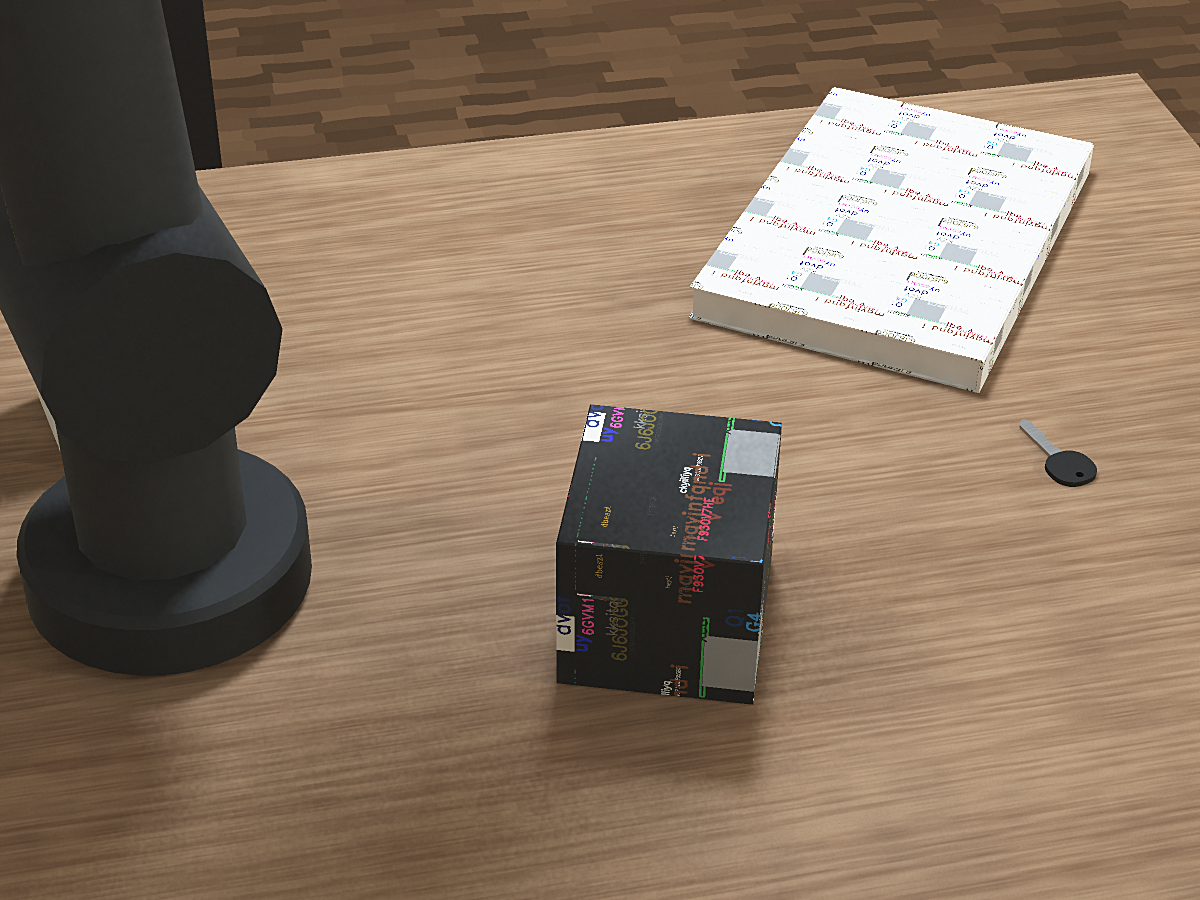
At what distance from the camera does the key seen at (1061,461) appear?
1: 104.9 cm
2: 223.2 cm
1
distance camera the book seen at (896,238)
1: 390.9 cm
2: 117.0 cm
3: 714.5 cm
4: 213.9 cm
2
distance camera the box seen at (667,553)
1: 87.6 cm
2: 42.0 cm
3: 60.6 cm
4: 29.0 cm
1
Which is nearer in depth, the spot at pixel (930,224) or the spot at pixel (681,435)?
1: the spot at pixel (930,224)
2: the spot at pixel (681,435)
2
